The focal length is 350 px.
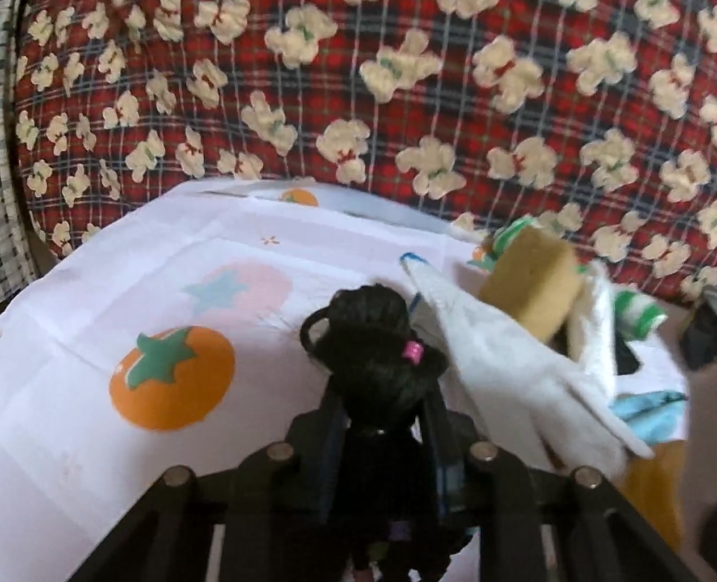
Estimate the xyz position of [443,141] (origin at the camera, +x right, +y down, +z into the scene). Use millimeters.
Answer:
(85, -154, 324)

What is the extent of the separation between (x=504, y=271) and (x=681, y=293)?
0.37 meters

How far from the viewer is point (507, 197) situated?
1.143 ft

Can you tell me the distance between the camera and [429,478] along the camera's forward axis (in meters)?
0.08

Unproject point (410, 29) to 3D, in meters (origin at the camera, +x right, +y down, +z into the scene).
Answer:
(0.044, -0.247, 0.255)

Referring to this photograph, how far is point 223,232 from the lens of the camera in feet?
1.10

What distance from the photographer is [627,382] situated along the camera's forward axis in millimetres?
218

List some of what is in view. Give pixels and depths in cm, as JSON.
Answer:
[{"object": "fruit-print tablecloth", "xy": [109, 319], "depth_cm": 20.8}]

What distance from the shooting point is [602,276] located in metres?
0.20

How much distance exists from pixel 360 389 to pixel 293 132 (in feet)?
1.11

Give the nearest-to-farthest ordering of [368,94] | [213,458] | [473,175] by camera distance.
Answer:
[213,458], [368,94], [473,175]

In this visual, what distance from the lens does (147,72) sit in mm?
359

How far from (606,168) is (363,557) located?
397mm

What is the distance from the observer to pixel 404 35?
0.26 m

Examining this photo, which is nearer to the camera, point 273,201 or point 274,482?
point 274,482

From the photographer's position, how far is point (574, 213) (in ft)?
1.10

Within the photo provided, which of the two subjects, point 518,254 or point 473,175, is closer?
point 518,254

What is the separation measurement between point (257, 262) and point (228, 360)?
0.385ft
